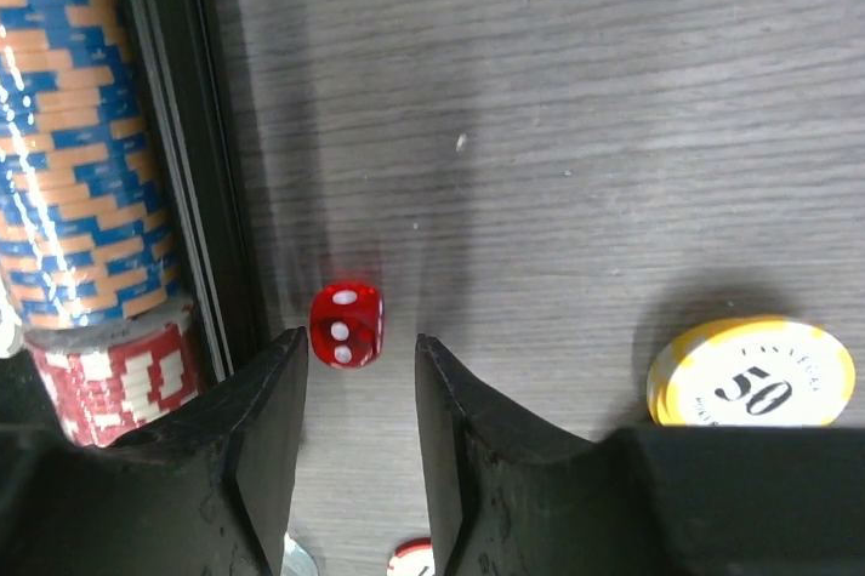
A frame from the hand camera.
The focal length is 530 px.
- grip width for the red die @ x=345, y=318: 2 cm
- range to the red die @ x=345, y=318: 14 cm
